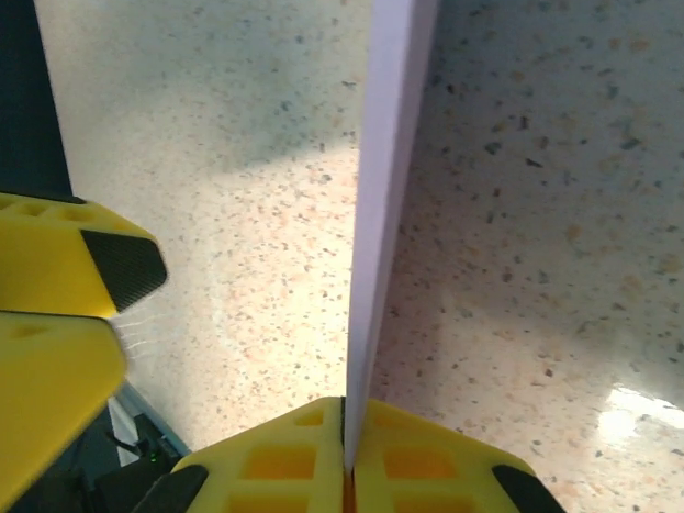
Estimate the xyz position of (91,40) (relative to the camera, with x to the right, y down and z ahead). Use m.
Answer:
(-0.223, -0.193, 0.381)

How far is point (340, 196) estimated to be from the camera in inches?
6.41

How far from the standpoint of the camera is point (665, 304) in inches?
3.55

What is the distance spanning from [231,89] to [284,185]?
0.062 meters

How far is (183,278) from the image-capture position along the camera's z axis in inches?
12.22

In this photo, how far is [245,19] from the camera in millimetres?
190

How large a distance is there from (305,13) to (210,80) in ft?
0.285

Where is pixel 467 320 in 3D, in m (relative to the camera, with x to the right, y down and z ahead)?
(0.038, 0.019, 0.129)

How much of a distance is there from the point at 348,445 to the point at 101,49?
1.362ft

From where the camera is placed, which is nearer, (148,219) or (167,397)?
(148,219)

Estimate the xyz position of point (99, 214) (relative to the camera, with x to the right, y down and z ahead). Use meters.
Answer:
(-0.077, -0.013, 0.136)

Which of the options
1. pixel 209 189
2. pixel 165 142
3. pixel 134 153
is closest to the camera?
pixel 209 189

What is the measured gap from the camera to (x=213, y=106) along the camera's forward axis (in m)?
0.228

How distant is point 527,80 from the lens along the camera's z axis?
0.340ft

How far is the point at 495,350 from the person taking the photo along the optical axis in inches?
4.87

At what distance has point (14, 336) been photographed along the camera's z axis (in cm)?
8.0

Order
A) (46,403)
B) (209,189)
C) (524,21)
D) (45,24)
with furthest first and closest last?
(45,24) > (209,189) > (524,21) > (46,403)

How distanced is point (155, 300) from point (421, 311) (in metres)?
0.304

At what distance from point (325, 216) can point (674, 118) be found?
0.376ft

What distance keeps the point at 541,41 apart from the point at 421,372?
10.4cm

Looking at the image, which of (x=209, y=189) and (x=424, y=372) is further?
(x=209, y=189)

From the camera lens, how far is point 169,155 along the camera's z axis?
0.947ft

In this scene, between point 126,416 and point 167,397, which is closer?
point 167,397
